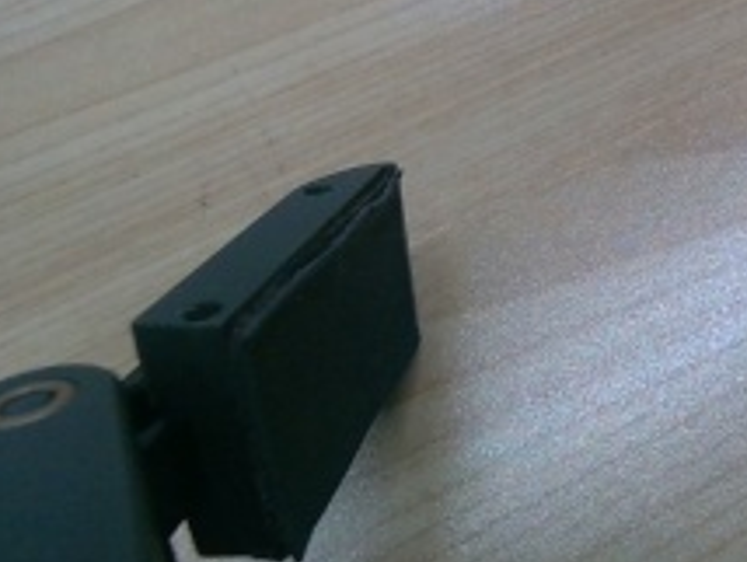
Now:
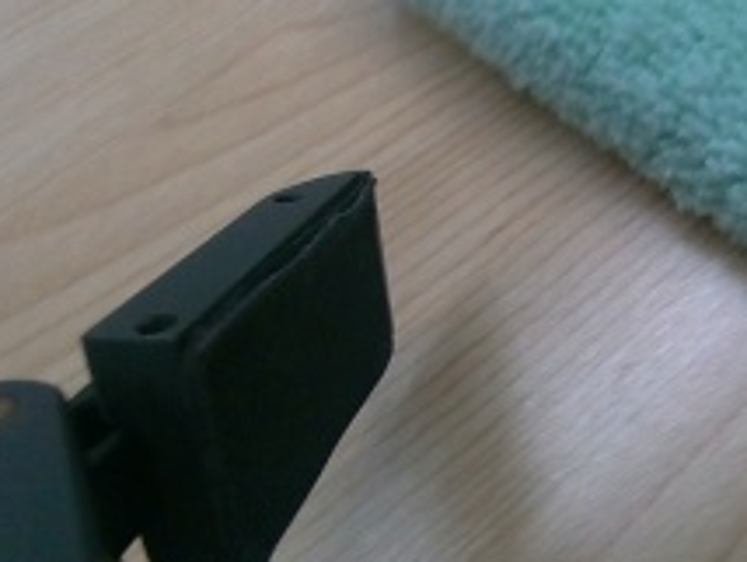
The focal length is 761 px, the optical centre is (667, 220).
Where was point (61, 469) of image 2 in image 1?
on the gripper
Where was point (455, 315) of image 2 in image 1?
out of view
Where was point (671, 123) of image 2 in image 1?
out of view
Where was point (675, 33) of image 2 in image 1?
out of view
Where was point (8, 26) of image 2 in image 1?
out of view
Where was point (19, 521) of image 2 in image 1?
on the gripper
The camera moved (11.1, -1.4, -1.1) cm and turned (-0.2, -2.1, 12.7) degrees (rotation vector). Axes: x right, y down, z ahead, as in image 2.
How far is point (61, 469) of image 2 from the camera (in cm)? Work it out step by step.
Match in image 1: it moves with the camera, so can't triangulate
Estimated depth ≈ 5.4 cm
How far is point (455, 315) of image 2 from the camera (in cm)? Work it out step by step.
Match in image 1: out of view, so can't triangulate
Estimated depth ≈ 11.2 cm
